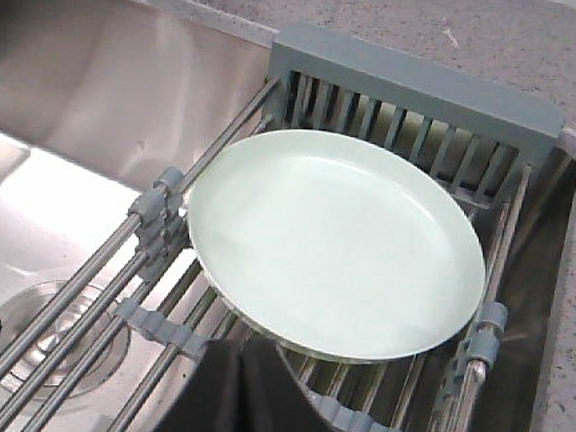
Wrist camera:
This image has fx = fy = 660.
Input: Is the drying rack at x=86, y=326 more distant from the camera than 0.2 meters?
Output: yes
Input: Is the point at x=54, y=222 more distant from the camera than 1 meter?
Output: no
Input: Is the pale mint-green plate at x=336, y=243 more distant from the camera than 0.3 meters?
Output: yes
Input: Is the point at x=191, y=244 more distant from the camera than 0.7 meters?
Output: no
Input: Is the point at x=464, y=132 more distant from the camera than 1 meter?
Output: no
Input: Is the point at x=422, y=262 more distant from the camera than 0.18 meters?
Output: yes
